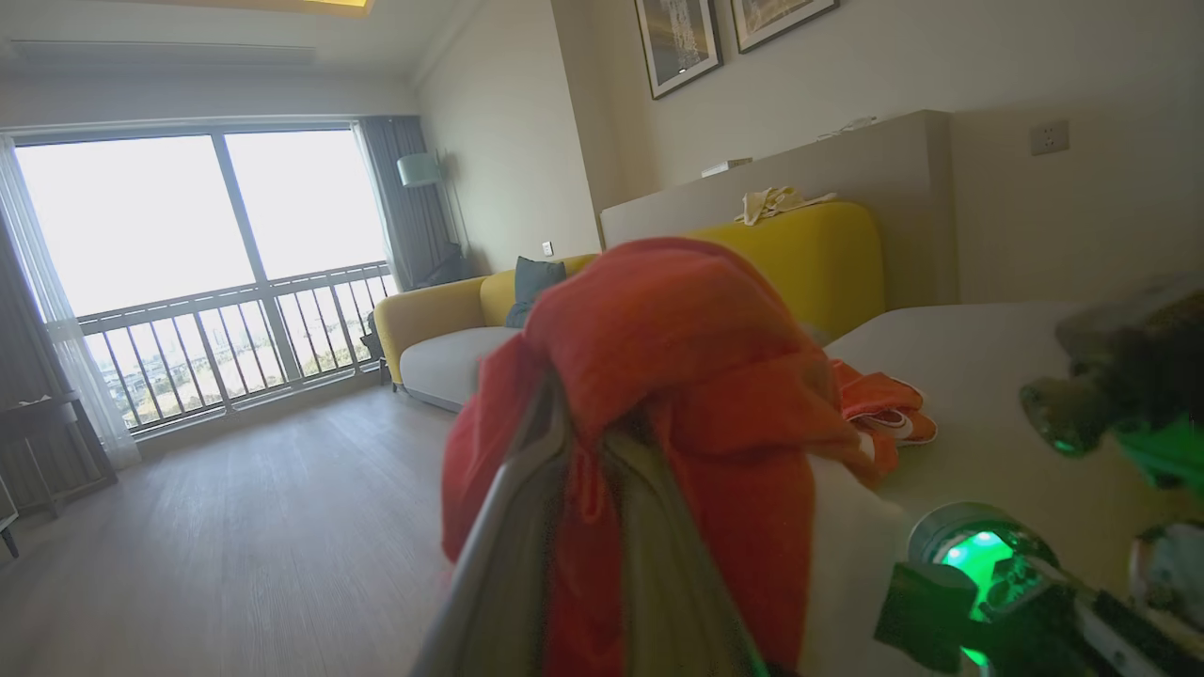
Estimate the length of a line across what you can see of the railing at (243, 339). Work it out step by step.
Physical size ≈ 72.8 cm
Edge pixels: (234, 288), (255, 396)
Apparent size = √((255 - 234)² + (396 - 288)²) = 110 px
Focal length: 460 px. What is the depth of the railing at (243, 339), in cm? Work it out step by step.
Depth = focal length × physical size / apparent size = 460 × 72.8 / 110 = 304.4 cm
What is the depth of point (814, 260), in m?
1.254
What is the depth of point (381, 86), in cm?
318.6
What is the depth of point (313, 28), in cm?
253.2
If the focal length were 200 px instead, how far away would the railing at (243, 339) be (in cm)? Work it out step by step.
Depth = focal length × physical size / apparent size = 200 × 72.8 / 110 = 132.4 cm
